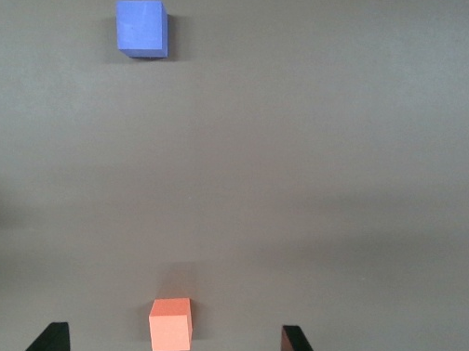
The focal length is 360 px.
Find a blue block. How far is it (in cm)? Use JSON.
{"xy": [140, 18], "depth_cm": 45.8}
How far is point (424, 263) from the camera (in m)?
0.588
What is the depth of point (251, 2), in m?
0.510
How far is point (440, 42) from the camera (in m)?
0.515
